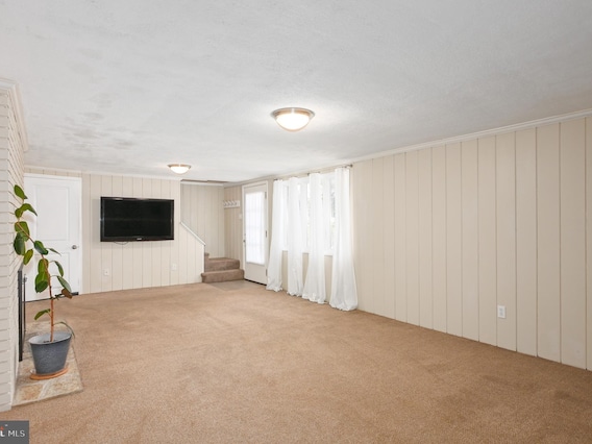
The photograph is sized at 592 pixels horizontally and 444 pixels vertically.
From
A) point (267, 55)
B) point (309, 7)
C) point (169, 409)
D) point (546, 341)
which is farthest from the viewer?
point (546, 341)

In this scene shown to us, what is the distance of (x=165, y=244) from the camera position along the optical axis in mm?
7827

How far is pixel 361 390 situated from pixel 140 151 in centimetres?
408

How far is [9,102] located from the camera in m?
2.74

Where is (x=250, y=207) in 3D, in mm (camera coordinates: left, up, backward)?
(1036, 321, -8353)

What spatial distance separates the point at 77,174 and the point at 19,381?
4.59 m

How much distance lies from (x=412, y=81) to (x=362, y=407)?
2379mm

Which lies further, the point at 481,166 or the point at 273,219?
the point at 273,219

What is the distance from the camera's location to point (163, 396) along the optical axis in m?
2.87

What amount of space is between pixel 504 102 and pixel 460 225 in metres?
1.66

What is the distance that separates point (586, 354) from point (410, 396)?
184 cm

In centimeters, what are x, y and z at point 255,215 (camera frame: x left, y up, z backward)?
(90, 15, -817)

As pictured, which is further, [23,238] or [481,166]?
[481,166]

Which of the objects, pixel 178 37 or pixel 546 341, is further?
pixel 546 341

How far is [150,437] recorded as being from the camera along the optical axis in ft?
7.65

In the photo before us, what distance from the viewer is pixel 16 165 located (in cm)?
339

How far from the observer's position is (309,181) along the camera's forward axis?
647 cm

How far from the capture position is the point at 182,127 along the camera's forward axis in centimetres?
378

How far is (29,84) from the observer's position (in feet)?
8.72

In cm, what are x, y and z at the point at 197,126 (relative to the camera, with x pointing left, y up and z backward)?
(101, 97, -374)

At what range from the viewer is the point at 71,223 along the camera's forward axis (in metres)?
6.63

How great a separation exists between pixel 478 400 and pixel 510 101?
2390 millimetres

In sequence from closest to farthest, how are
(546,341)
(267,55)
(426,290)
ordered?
1. (267,55)
2. (546,341)
3. (426,290)
